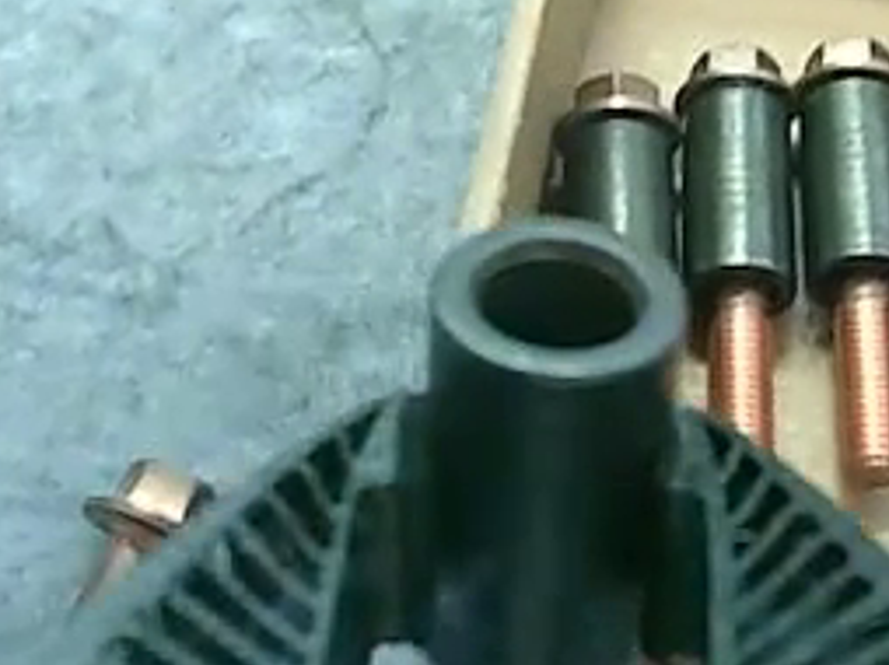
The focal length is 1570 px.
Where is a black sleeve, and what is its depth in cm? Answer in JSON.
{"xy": [551, 390], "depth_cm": 10.4}
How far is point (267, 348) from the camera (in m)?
0.244
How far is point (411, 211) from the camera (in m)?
0.260
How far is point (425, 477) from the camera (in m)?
0.115
